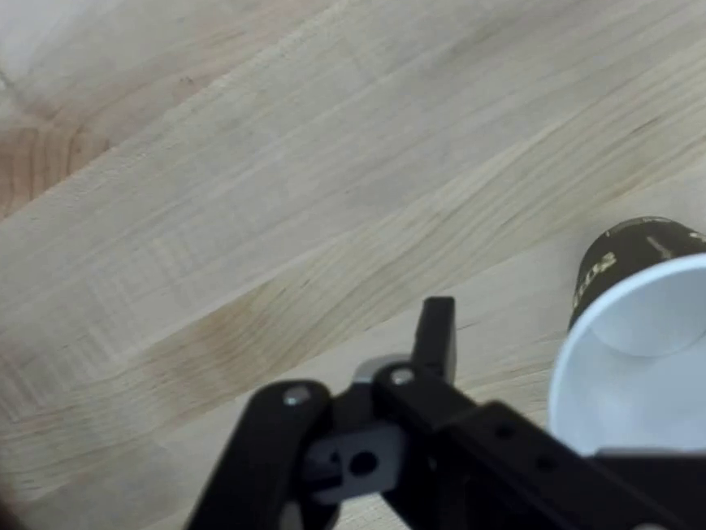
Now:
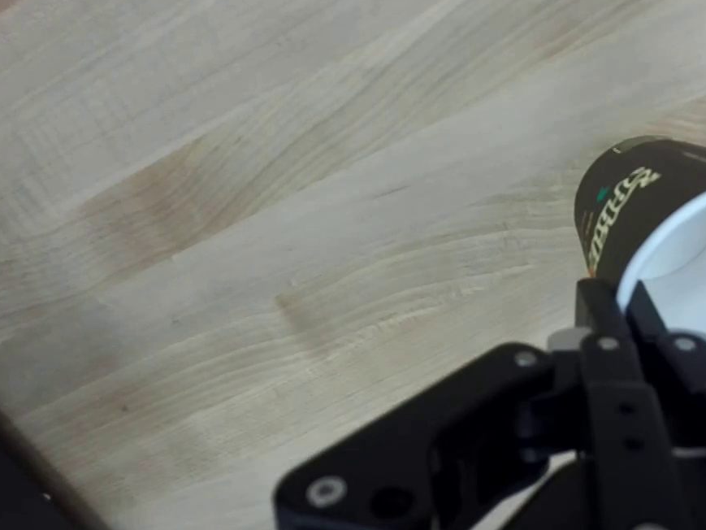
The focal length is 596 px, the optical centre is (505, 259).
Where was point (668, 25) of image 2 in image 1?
out of view
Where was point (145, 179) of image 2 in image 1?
[209, 323]
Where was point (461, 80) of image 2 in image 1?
[529, 220]
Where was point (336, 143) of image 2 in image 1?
[403, 284]
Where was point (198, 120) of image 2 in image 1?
[265, 266]
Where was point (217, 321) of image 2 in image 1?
hidden
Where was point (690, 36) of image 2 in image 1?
out of view
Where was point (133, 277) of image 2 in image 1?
[194, 419]
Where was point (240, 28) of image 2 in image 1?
[309, 180]
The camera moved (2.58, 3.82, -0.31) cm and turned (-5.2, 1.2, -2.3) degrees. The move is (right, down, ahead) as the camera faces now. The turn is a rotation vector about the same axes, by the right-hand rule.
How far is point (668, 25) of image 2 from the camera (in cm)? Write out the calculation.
Match in image 1: out of view, so can't triangulate
Estimated depth ≈ 24.6 cm
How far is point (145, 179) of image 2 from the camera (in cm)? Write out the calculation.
Match in image 1: (209, 323)
Lens distortion: small
Corrected for the turn = (209, 323) rotated by (5.2, -1.2, 2.3) degrees = (193, 257)
Disparity in y = 257 - 179 = 78 px
Pixels from centre = 257 - 259 = -2 px
Depth = (focal length * move down - pixels from centre * move ahead) / disparity = (596 * 3.82 - (-2) * (-0.31)) / 78 = (2276.72 - 0.62) / 78 = 2276.1 / 78 = 29.2 cm
